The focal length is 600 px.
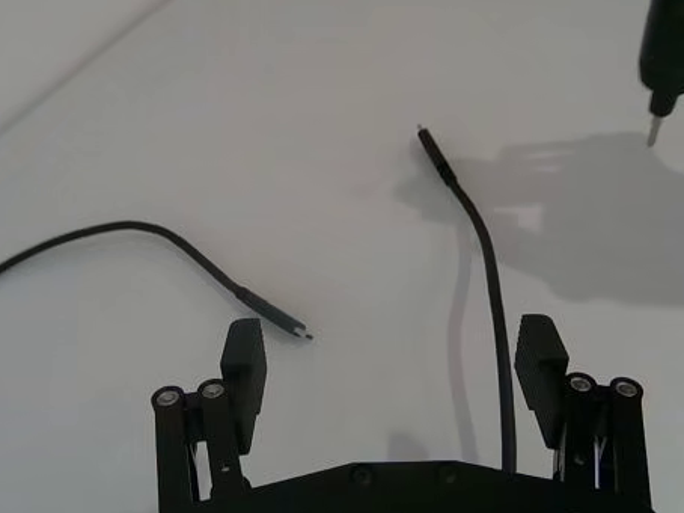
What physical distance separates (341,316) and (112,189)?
0.172 metres

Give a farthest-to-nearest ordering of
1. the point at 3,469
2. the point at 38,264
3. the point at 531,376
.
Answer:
the point at 38,264, the point at 3,469, the point at 531,376

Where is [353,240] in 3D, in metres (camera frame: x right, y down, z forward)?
(0.006, -0.008, 0.305)

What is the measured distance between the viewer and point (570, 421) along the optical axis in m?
0.134

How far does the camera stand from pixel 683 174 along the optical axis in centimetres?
30.7

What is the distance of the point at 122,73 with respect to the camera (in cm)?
42.8

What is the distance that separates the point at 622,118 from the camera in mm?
338

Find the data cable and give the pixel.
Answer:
(493,279)

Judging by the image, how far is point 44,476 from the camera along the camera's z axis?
0.253m

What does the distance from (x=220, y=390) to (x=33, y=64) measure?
1.203ft

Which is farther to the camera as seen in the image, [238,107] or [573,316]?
[238,107]

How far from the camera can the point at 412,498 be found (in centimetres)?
10.2

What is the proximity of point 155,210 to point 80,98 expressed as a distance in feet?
0.428

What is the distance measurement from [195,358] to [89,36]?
293 mm

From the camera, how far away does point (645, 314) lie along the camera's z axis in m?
0.260

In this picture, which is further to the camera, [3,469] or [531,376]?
[3,469]

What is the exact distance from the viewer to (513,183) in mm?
316

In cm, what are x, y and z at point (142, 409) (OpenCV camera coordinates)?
(-8.9, 6.9, 26.7)
